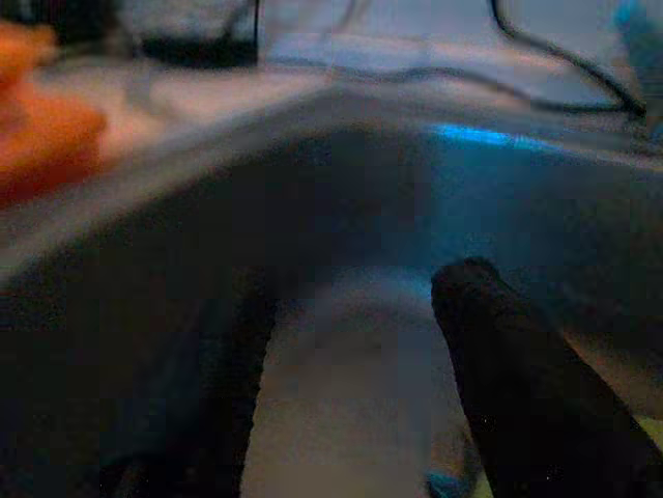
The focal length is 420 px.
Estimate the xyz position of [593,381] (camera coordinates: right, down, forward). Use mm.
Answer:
(38, 20, 60)

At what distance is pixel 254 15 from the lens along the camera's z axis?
0.458 metres

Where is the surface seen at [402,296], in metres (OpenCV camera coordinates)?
(0.063, 0.049, 0.376)

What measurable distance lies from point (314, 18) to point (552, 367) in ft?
1.518

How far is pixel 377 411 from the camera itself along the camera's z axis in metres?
0.299

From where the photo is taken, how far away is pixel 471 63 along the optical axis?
37.8cm

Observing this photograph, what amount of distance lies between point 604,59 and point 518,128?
0.275 ft

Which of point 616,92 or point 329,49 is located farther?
point 329,49

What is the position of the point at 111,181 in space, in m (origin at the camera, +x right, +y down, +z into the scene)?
(-0.120, -0.033, 0.222)

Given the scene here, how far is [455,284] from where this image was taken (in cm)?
9.2

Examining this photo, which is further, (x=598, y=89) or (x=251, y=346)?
(x=598, y=89)

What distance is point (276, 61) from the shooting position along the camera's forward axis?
0.469 metres

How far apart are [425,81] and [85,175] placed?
312mm

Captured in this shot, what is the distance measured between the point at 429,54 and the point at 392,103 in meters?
0.078

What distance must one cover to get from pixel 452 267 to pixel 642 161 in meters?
0.262

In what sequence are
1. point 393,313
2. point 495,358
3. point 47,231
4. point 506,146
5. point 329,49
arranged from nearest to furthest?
point 495,358 < point 47,231 < point 506,146 < point 393,313 < point 329,49

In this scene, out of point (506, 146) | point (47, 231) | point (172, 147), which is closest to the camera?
point (47, 231)

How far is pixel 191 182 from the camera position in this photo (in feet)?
0.805

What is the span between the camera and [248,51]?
46.9 cm

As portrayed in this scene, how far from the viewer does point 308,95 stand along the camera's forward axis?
376mm

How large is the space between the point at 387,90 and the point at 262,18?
0.187m

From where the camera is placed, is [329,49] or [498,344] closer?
[498,344]

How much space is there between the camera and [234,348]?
2.83 inches
